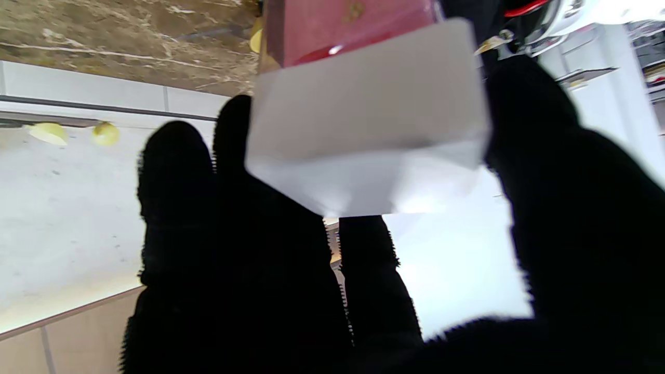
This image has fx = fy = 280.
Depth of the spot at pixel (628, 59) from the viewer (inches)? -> Approximately 87.3 inches.
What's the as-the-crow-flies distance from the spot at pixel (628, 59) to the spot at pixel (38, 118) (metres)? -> approx 3.518 metres
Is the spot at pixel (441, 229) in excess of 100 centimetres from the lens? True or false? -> True.
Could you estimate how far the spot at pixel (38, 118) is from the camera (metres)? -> Its depth is about 0.440 metres.
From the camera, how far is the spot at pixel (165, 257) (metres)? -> It's about 0.075 metres away.
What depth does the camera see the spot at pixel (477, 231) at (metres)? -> The camera is 1.920 metres from the spot at pixel (477, 231).
